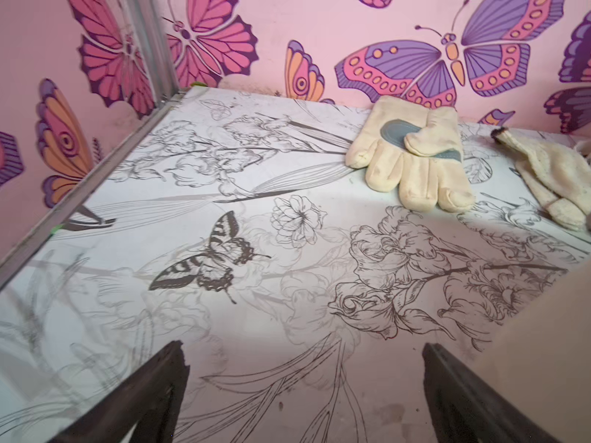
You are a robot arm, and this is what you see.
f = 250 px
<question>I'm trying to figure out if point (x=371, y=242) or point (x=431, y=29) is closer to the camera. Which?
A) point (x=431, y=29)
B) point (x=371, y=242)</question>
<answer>B</answer>
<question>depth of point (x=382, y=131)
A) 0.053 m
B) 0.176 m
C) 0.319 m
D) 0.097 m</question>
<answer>C</answer>
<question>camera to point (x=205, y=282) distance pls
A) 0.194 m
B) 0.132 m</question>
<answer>A</answer>
